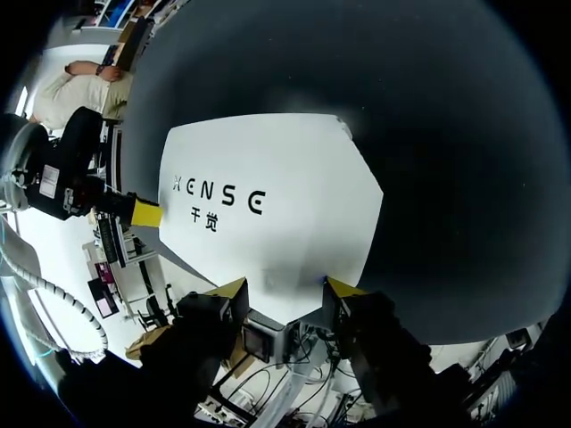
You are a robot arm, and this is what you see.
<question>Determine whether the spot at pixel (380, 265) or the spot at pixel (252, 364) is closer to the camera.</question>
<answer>The spot at pixel (380, 265)</answer>
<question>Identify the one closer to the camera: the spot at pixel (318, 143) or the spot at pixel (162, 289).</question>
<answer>The spot at pixel (318, 143)</answer>
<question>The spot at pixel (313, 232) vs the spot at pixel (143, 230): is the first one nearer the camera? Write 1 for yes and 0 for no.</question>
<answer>1</answer>
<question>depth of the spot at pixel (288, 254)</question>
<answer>Around 12.3 centimetres</answer>
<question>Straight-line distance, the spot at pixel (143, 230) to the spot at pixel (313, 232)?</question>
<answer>Around 45.4 centimetres</answer>
